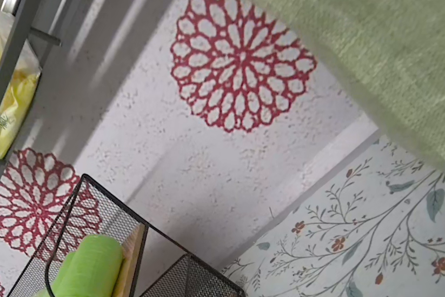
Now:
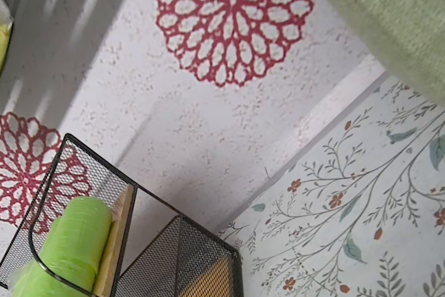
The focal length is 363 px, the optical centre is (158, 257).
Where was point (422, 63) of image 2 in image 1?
[417, 135]
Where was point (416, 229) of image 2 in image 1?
[414, 277]
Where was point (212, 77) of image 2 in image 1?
[221, 123]
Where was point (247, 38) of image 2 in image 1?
[255, 90]
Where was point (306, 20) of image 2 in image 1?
[310, 76]
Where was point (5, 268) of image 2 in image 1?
[15, 296]
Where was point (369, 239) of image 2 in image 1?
[370, 284]
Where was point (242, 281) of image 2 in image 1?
out of view
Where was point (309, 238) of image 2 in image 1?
[312, 279]
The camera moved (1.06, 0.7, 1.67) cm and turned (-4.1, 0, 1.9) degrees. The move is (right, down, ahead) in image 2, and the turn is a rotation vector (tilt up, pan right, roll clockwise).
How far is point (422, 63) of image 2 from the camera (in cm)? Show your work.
Same point in image 1: (417, 135)
Lens distortion: small, but non-square pixels can throw off triangulation
Estimated depth ≈ 17.1 cm
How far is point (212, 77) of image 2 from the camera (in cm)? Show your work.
Same point in image 1: (221, 123)
Lens distortion: small, but non-square pixels can throw off triangulation
Estimated depth ≈ 45.9 cm
